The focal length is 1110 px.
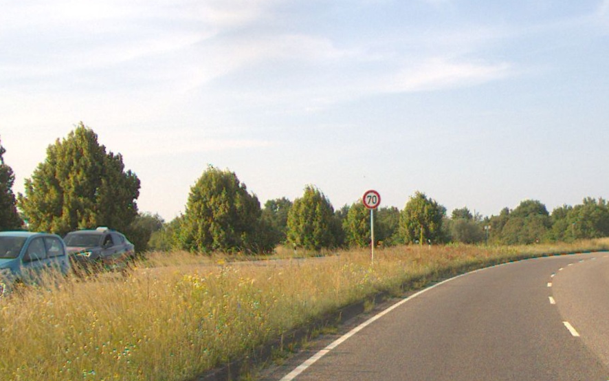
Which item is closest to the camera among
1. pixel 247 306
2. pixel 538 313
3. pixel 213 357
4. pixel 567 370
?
pixel 213 357

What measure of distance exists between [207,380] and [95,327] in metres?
1.34

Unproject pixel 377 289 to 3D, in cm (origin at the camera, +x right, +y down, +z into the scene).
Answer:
(182, 237, 2788)

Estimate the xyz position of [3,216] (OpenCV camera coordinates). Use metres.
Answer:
(-14.03, 1.22, 54.40)

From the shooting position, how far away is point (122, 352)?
35.0 ft

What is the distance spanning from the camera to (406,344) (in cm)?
1607

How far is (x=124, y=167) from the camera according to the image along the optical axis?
2767 inches

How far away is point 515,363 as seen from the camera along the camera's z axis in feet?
45.2

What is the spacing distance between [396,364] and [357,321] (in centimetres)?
672

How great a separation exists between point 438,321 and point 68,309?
34.0 feet

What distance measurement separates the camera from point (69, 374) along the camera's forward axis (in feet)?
30.2

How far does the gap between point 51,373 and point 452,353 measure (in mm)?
7100

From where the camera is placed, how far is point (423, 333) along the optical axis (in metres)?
17.9

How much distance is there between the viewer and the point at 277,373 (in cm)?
1275

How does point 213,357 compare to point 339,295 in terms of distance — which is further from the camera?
point 339,295

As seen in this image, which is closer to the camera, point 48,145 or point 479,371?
point 479,371

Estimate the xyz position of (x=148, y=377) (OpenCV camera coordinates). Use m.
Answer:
(-1.35, 1.57, 9.95)

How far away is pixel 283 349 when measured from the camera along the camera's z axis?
45.5ft

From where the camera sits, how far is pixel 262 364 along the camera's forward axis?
13.2 meters

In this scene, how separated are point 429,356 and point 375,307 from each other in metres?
9.18

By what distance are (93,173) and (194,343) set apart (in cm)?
5776

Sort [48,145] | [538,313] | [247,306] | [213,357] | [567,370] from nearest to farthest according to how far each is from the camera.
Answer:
[213,357] < [567,370] < [247,306] < [538,313] < [48,145]

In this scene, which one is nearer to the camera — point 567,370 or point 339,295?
point 567,370
